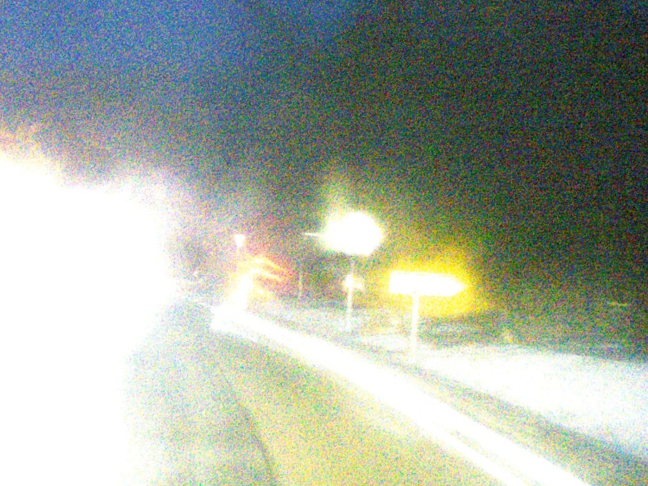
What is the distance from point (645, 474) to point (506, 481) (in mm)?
968

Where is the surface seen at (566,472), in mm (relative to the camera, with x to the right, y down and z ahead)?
(1776, 1603, 7717)

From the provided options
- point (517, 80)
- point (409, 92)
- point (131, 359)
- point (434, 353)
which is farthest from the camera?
point (409, 92)

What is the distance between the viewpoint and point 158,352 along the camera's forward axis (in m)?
18.4

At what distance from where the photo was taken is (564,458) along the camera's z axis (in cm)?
810

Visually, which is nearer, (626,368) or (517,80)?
(626,368)

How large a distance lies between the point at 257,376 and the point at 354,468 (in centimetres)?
659

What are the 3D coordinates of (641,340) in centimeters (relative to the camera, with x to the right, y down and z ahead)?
(475, 139, 1589)

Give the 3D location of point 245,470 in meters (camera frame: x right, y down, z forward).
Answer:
(-0.60, 1.66, 7.85)

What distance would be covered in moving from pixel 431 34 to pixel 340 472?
1980 centimetres

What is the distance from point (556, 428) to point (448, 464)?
223 centimetres

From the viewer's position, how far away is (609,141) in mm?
20439

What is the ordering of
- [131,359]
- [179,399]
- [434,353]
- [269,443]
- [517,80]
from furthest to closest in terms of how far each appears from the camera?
[434,353] → [517,80] → [131,359] → [179,399] → [269,443]

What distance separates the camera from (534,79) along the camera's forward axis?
20.3 meters

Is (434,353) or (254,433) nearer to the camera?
(254,433)

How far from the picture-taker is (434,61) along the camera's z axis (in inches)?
956

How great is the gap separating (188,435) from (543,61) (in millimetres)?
12978

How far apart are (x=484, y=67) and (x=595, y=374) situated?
12570 mm

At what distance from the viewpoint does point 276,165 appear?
2349 cm

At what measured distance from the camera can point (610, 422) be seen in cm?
1050

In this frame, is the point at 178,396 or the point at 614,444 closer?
the point at 614,444

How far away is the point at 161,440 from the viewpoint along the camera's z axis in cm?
914

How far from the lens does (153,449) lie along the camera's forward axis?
878 centimetres
